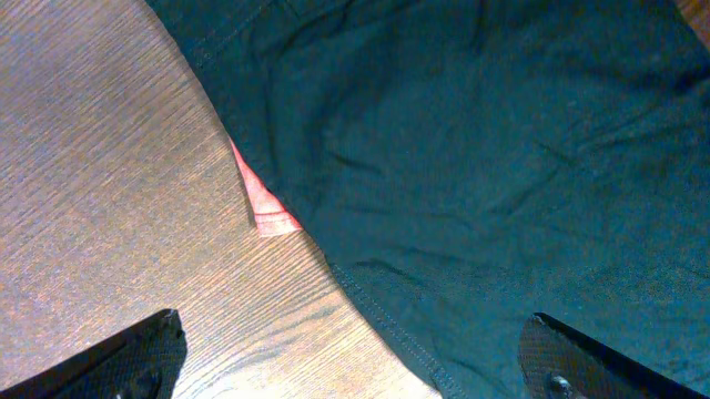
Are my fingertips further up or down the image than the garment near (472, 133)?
In the image, the fingertips appear further down.

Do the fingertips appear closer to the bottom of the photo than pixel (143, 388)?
No.

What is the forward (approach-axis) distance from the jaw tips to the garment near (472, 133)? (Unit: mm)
The along-axis distance from the fingertips to the garment near (472, 133) works out to 158 millimetres.

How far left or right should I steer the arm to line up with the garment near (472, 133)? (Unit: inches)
The arm's lateral step to align the jaws with the garment near (472, 133) is 3.0 inches right.

